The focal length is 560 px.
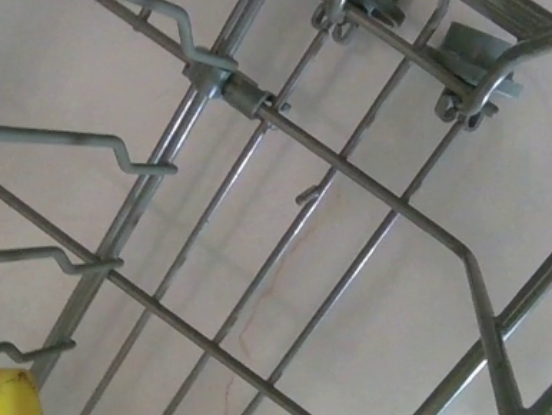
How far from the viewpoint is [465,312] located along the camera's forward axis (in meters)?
0.221

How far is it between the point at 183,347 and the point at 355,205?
0.341 feet

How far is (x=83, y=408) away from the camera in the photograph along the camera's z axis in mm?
281

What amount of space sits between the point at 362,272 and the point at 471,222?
0.048m

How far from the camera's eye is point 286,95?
0.723 ft

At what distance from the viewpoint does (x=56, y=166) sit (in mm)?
259

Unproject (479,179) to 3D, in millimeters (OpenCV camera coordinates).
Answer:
(78, -11, 211)

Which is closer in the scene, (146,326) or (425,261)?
(425,261)

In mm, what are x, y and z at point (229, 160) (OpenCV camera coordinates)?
(-19, -20, 237)

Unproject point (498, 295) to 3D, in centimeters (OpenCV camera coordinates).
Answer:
(8.7, 3.4, 21.5)

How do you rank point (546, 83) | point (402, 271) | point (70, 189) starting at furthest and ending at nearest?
point (70, 189) > point (402, 271) > point (546, 83)

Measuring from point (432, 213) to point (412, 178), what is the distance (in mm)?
16

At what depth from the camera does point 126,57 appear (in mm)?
240

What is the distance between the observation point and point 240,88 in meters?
0.202

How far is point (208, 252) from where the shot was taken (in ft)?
0.813

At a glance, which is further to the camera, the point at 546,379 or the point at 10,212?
the point at 10,212

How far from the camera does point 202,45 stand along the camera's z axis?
0.230 metres

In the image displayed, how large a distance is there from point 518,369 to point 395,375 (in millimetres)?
49

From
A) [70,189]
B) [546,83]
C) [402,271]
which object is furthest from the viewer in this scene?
[70,189]

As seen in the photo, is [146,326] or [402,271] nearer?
[402,271]

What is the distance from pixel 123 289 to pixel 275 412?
0.284 feet

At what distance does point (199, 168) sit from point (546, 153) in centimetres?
13.8

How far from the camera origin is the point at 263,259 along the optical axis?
0.242 m
